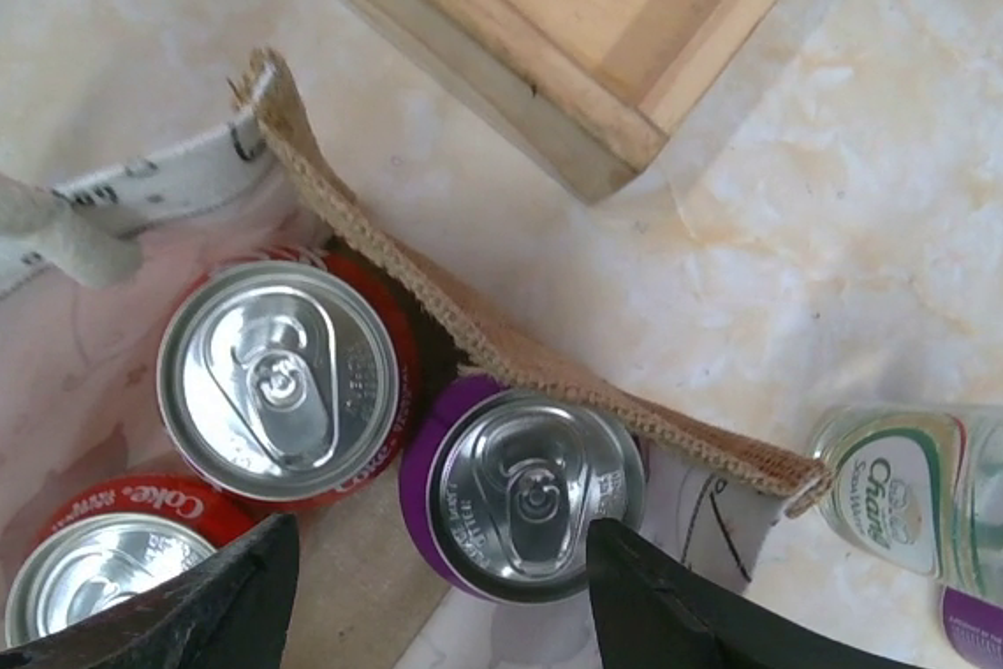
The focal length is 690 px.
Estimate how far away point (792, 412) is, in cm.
29.6
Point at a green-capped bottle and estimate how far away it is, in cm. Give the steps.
Position in the image: (928, 492)
Opposite edges: (918, 407), (918, 573)
Size in the image = 573 - 407 = 166 px
Real size: about 5.8 cm
Depth = focal length * real size / size in the image = 690 * 5.8 / 166 = 24.1 cm
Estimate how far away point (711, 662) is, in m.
0.076
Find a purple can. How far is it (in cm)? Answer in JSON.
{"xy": [982, 632], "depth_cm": 28.5}
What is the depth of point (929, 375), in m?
0.302
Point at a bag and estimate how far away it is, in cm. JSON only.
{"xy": [25, 388], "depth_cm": 15.8}
